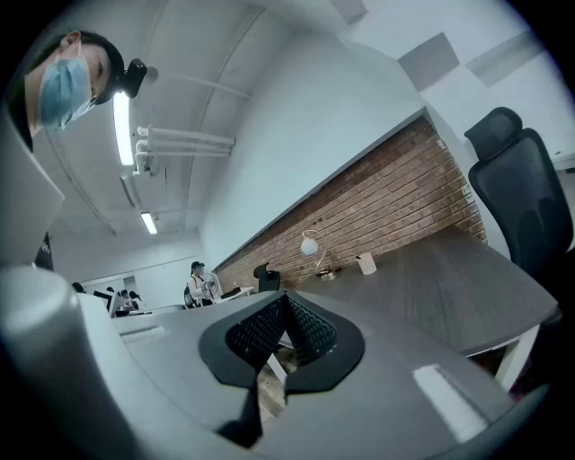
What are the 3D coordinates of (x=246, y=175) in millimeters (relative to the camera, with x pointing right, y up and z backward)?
(-533, 634, -1608)

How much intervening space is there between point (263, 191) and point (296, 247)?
2.282 ft

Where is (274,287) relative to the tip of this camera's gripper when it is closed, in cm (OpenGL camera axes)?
(-14.5, -59.2, -124.1)

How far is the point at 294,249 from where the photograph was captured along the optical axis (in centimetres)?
143.8

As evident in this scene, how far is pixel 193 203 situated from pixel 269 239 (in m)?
2.694

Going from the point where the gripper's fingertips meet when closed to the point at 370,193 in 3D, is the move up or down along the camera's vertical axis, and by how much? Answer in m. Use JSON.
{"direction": "up", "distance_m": 0.278}

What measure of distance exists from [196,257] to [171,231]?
1265mm

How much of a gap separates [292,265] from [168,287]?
419.6cm

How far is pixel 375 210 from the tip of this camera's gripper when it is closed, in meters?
0.969

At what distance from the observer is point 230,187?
196.7 cm

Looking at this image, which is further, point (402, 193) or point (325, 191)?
point (325, 191)

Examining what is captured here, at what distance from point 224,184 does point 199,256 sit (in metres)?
3.077

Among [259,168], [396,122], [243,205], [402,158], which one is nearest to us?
[396,122]

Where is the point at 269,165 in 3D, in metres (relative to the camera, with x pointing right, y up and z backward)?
(-0.202, 0.614, -1.306)

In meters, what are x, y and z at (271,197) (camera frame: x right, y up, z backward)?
(-0.174, 0.292, -1.352)

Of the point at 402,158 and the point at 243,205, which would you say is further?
the point at 243,205

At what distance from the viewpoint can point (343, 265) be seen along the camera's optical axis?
42.16 inches

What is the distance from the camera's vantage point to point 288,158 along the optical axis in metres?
1.122

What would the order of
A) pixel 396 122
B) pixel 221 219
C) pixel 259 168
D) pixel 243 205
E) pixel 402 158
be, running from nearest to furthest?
pixel 396 122, pixel 402 158, pixel 259 168, pixel 243 205, pixel 221 219

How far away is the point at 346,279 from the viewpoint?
30.34 inches

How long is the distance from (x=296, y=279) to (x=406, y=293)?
4.036 ft

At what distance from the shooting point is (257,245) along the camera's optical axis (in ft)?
6.316

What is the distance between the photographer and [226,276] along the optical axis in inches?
128.10

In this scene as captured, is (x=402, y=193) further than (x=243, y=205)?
No

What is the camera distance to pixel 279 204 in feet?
4.212

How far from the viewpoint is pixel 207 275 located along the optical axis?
147.40 inches

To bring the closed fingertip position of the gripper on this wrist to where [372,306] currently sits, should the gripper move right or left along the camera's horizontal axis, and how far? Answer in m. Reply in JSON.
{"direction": "right", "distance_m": 0.313}
